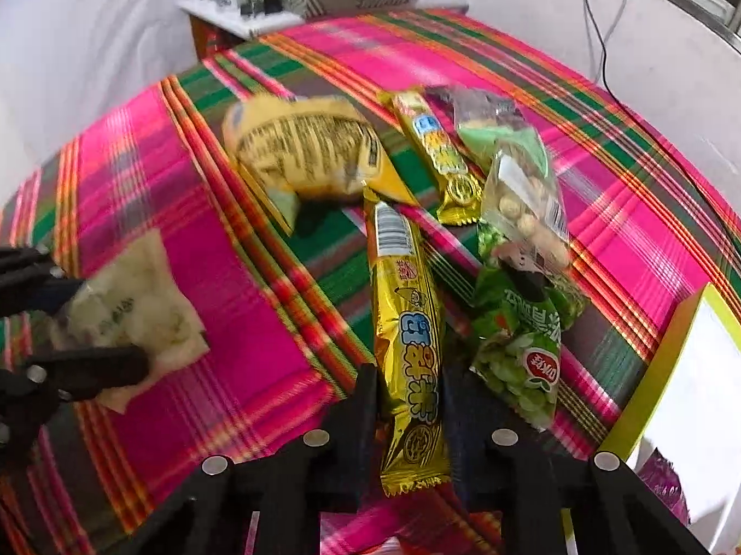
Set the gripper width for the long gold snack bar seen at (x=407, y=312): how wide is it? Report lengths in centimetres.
Somewhere near 2.4 cm.
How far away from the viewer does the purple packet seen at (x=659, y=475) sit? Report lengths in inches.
That's 3.9 in.
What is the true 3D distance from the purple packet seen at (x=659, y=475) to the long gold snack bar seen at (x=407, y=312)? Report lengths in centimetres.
I'd say 13.5 cm.
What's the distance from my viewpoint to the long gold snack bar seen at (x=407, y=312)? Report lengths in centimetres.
12.2 cm or so.
